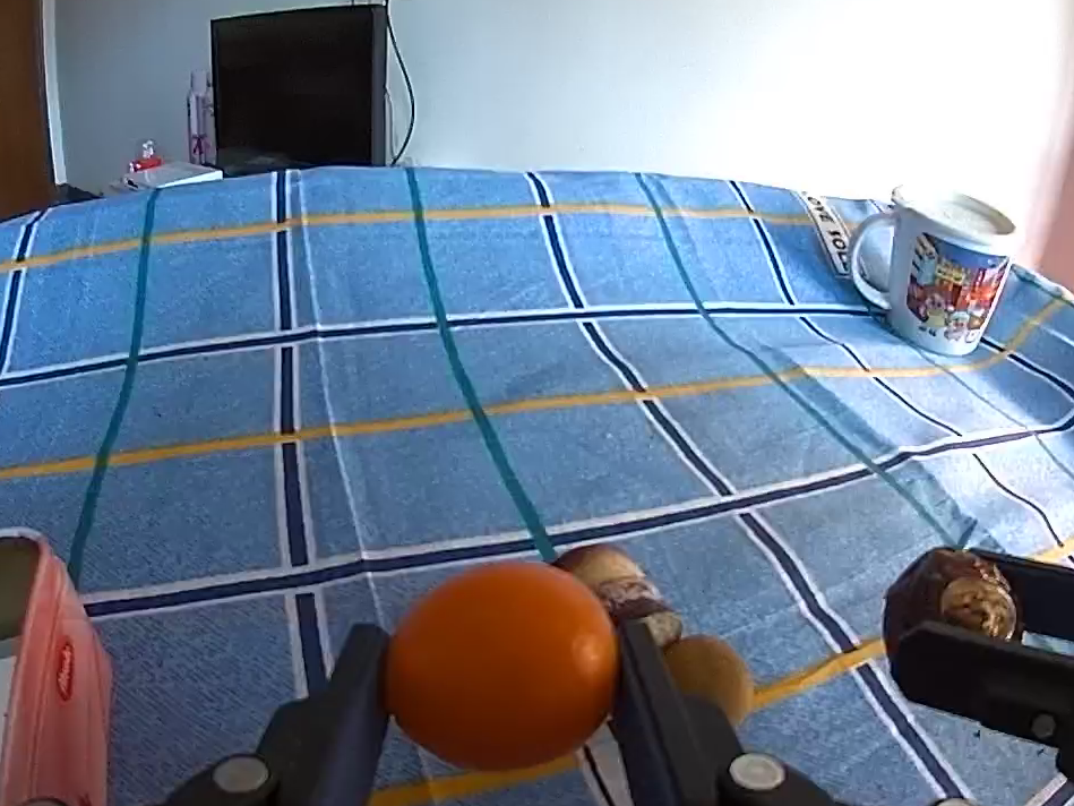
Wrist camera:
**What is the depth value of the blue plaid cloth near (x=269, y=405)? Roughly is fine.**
0.28 m

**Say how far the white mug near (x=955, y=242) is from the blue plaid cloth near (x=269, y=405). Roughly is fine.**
0.40 m

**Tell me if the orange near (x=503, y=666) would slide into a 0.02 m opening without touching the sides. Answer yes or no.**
No

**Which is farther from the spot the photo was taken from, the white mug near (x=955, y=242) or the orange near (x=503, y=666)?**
The white mug

